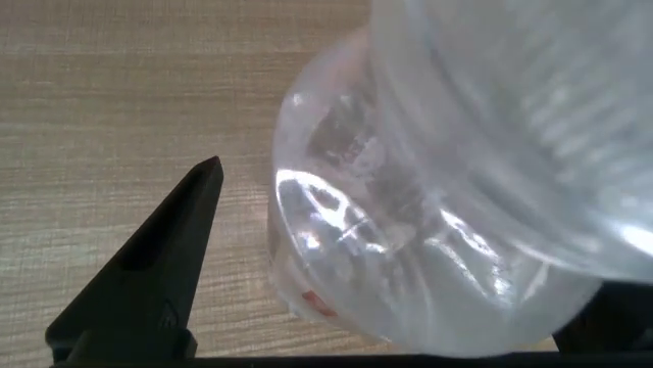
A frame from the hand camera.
Which has more distance from the camera: the spot at pixel 359,71 or the spot at pixel 261,171?
The spot at pixel 359,71
Taking depth into account, what's the distance between the spot at pixel 435,118 and the spot at pixel 396,40, in centimetres? Roughly is fine.
About 8 cm
Checking: how far is the spot at pixel 355,39 from the spot at pixel 261,171, in centimetres? Roughly is fine.
About 14 cm
Tell me the distance between the camera and the spot at pixel 355,39. Measure in centimetres. Roughly is fine.
About 27 cm
